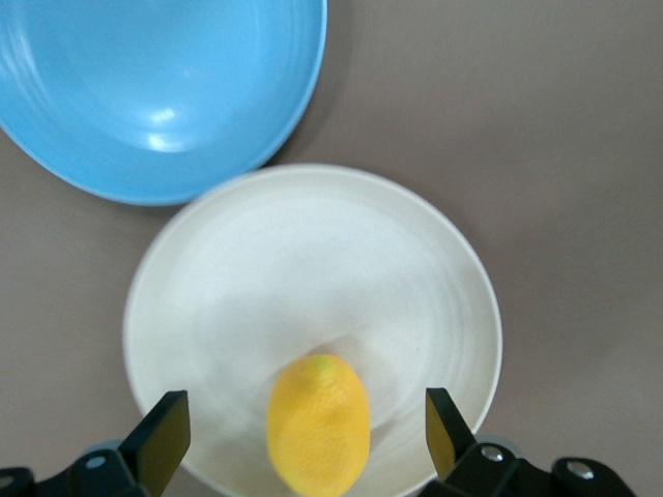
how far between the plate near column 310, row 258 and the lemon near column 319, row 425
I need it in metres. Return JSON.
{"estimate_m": 0.098}
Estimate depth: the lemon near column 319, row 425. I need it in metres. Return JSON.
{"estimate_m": 0.214}
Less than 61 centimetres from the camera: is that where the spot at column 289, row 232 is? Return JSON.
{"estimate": true}
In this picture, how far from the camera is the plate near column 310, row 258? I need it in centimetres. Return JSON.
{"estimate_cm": 25.6}
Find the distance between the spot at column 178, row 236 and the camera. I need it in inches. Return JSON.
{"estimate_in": 9.1}
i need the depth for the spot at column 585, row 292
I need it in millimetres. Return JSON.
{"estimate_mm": 261}
